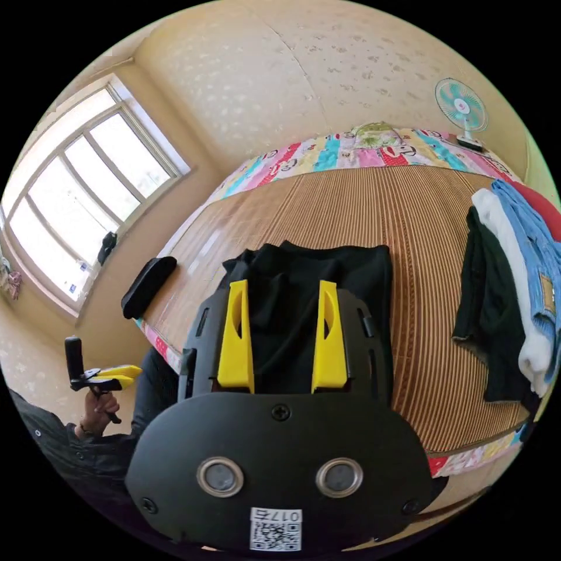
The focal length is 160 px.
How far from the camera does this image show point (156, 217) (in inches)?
50.31

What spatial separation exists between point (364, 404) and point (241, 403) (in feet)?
0.141

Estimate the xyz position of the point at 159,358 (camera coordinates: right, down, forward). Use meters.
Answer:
(-0.497, 0.295, 0.532)

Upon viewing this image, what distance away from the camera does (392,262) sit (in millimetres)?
303

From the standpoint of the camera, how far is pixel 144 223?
1202mm

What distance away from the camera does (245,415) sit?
43mm

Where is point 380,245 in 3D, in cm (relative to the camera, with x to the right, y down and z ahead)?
(21.9, -8.9, 31.8)

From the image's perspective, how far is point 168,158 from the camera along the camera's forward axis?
1.262 meters

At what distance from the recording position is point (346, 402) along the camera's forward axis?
0.046 metres

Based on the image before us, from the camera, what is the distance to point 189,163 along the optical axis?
1375mm

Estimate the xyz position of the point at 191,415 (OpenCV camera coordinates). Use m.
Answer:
(-0.030, 0.043, 0.041)

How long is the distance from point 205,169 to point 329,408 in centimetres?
223.1

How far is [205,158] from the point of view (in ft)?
4.864

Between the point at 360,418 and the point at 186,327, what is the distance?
54.7 cm

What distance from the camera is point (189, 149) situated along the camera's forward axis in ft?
4.311

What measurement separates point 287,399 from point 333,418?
0.017 meters
